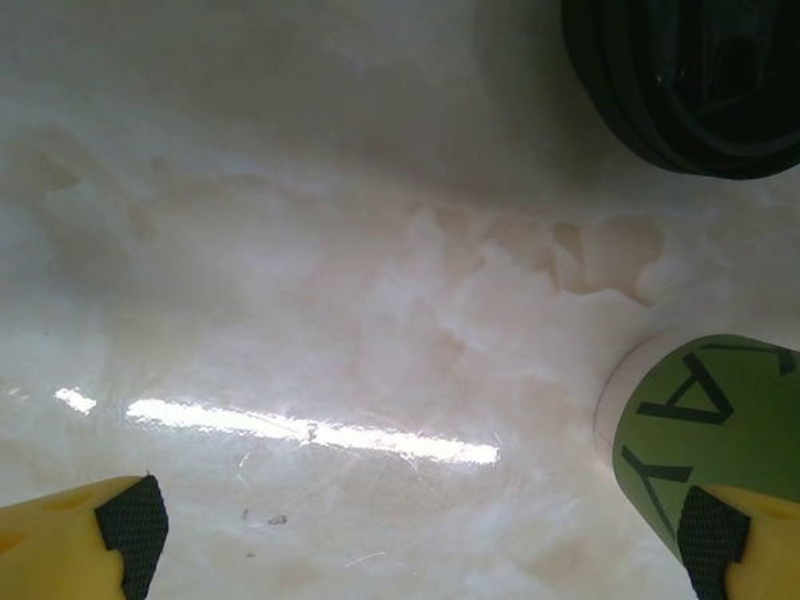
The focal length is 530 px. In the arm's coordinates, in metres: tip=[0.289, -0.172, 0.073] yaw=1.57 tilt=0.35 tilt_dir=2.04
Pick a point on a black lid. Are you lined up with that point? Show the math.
Black lid: pixel (716, 83)
Spot straight below the gripper: (355, 375)
Gap right in the image ≈ 0.090 m
Gap up in the image ≈ 0.078 m
Image right, in the arm's axes = (cos(yaw), sin(yaw)) = (cos(1.57), sin(1.57)) = (0.001, 1.000)
Image up, in the arm's axes = (-sin(yaw), cos(yaw)) = (-1.000, 0.001)
Move = gap right × image right + gap up × image up = 0.090 × (0.001, 1.000) + 0.078 × (-1.000, 0.001) = (-0.078, 0.090) m
Target = tip + move = (0.289, -0.172) + (-0.078, 0.090) = (0.211, -0.082) m
Length of the move = √((-0.078)² + 0.090²) = 0.119 m
Lined up (within 0.02 m)? 0.119 ≥ 0.02, so no
